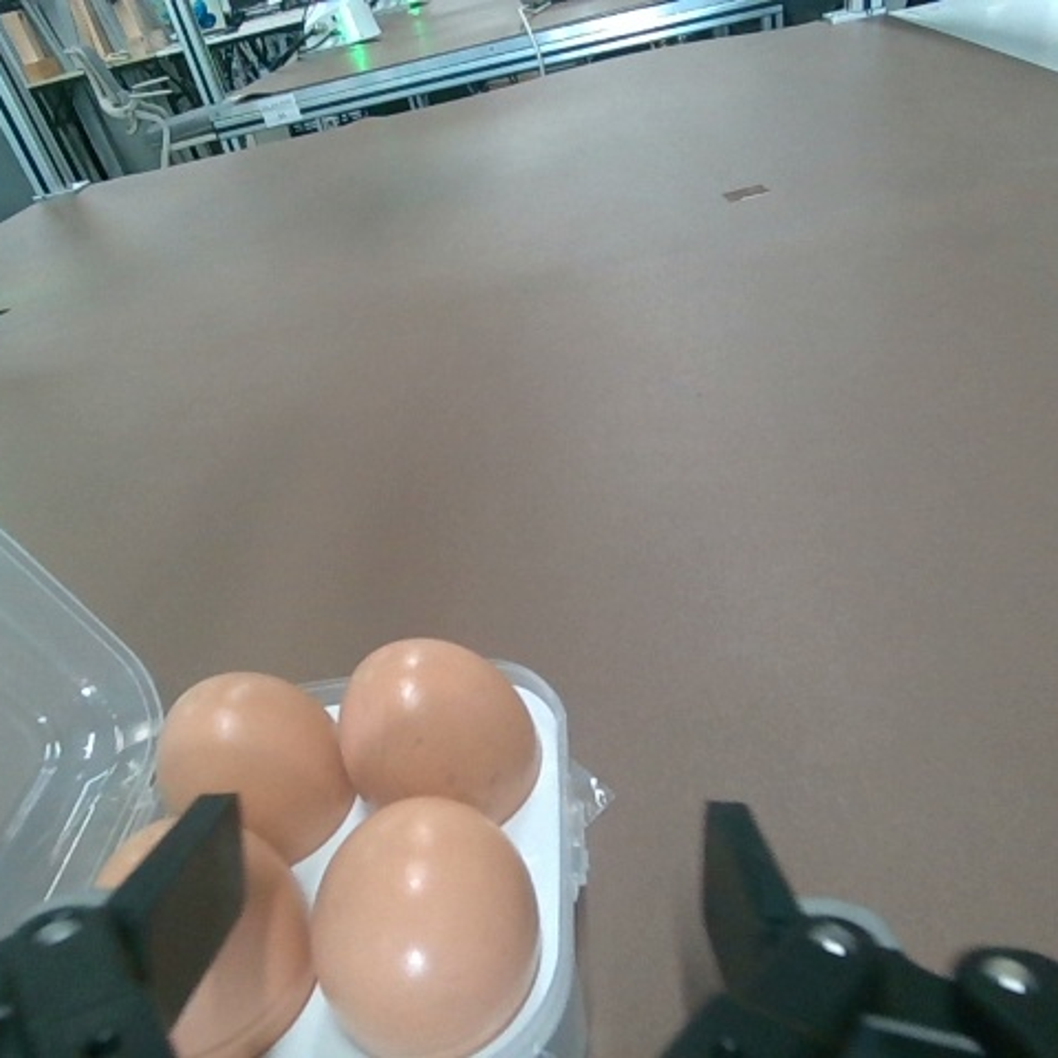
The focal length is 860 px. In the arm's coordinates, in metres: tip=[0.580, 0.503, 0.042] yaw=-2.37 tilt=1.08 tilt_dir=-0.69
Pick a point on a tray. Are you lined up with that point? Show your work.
Tray: at (569, 821)
Where the gripper would land if it went straight down: (480, 842)
Offset right in the image ≈ 0.015 m
Offset up in the image ≈ 0.010 m
Image right, in the arm's axes = (cos(yaw), sin(yaw)) = (cos(-2.37), sin(-2.37)) = (-0.717, -0.697)
Image up, in the arm's axes = (-sin(yaw), cos(yaw)) = (0.697, -0.717)
Move = offset right × image right + offset up × image up = 0.015 × (-0.717, -0.697) + 0.010 × (0.697, -0.717) = (-0.004, -0.018) m
Goal = tip + move = (0.580, 0.503) + (-0.004, -0.018) = (0.576, 0.485) m
Distance to move = √((-0.004)² + (-0.018)²) = 0.018 m
Lined up (within 0.02 m)? 0.018 < 0.02, so yes
